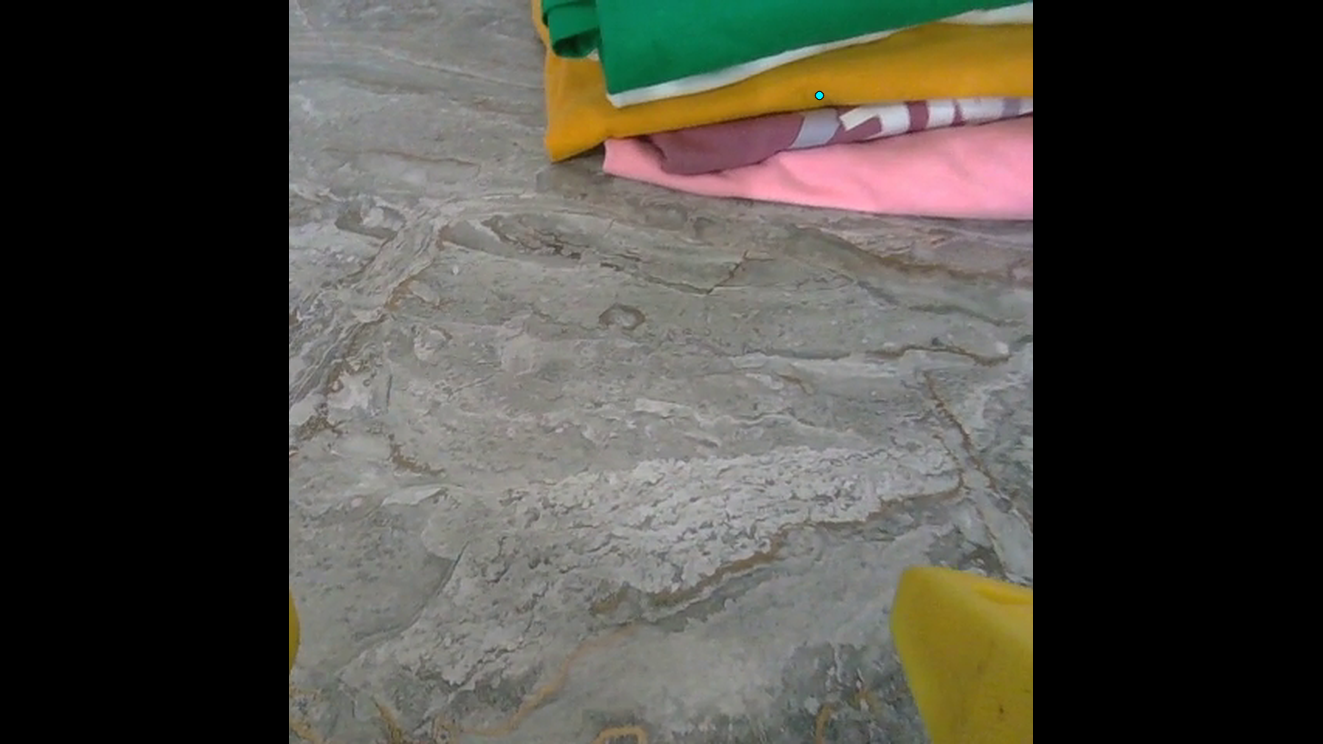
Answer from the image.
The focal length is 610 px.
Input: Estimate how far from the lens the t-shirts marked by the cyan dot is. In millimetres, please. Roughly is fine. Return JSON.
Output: {"answer_mm": 221}
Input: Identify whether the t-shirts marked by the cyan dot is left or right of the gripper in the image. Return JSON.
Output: {"answer": "right"}
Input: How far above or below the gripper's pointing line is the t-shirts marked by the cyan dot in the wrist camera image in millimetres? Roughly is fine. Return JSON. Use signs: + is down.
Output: {"down_mm": -70}
